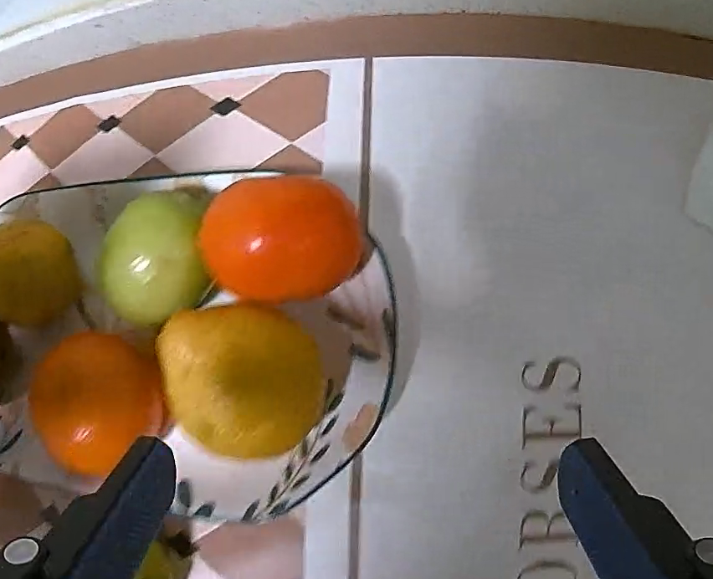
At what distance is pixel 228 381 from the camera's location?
169mm

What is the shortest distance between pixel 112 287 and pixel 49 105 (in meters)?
0.205

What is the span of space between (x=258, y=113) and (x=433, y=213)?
0.117 m

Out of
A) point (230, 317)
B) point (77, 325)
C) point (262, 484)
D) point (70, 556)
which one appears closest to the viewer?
point (70, 556)

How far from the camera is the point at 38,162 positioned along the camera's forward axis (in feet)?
0.969

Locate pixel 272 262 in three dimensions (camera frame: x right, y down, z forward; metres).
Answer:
(-0.030, -0.010, 0.181)

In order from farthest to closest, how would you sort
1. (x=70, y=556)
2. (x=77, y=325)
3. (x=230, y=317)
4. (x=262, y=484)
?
(x=77, y=325)
(x=262, y=484)
(x=230, y=317)
(x=70, y=556)

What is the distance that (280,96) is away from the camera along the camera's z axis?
0.922 feet

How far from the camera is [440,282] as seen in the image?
23.9 centimetres

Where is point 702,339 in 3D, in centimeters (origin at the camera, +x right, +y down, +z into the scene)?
(17.1, 2.4, 21.4)

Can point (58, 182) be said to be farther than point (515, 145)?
Yes

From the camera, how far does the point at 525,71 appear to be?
26.8 centimetres

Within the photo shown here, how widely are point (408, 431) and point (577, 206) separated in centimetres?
13.8

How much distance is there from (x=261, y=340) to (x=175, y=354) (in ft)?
0.101

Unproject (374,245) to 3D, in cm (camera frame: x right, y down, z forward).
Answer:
(0.8, -1.9, 21.9)

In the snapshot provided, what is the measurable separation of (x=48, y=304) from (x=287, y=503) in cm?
15.0

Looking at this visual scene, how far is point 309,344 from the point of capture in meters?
0.189

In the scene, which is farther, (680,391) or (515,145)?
(515,145)

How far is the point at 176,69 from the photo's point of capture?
0.980 feet

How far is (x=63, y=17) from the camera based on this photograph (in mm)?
279

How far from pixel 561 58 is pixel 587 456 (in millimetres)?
255

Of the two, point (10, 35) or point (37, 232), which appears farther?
point (10, 35)

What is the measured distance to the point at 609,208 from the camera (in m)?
0.239
